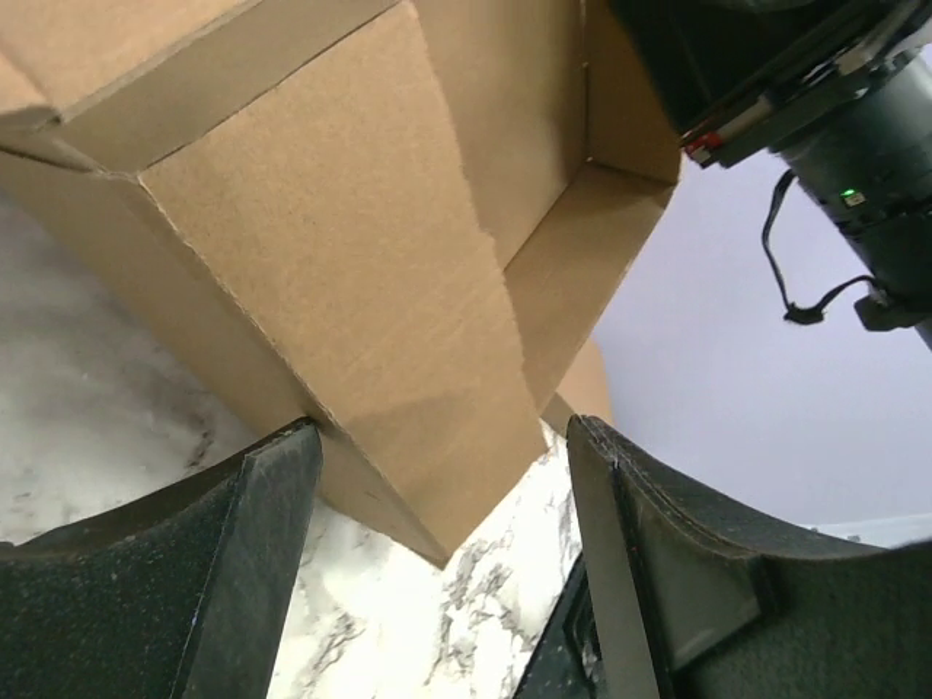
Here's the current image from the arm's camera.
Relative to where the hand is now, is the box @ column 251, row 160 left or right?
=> Left
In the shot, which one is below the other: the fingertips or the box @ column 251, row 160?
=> The fingertips
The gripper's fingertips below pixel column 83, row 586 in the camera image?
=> No
